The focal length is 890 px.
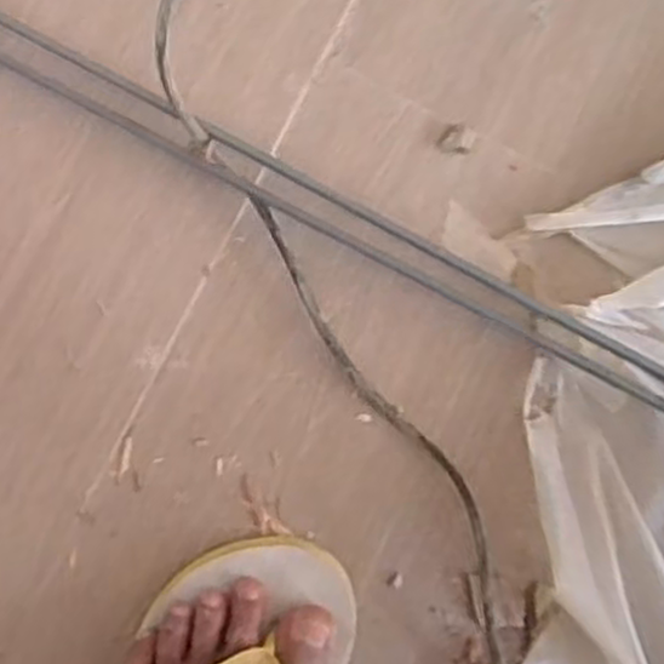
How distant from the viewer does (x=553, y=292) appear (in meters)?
0.50

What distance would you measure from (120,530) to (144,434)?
5.0cm

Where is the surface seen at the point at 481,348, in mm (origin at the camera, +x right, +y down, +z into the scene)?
(79, 6, 496)

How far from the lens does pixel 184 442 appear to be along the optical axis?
1.602 feet

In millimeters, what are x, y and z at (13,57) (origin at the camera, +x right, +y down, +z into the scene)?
(-180, -155, 472)

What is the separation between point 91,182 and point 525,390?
0.26 meters

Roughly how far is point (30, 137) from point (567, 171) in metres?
0.30

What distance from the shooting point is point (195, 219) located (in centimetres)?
48.5

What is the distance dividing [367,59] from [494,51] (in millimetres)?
71

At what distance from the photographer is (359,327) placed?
489 millimetres

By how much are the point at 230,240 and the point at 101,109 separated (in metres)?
0.10

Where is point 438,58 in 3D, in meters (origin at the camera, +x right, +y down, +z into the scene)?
(0.060, -0.155, 0.493)

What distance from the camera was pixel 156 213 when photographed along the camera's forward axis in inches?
18.95

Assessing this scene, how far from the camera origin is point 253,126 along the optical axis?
19.10 inches

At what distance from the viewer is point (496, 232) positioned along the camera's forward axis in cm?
49.5

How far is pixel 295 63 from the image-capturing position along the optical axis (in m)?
0.48

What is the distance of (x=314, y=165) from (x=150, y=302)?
11.8 cm

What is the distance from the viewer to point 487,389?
0.50 metres
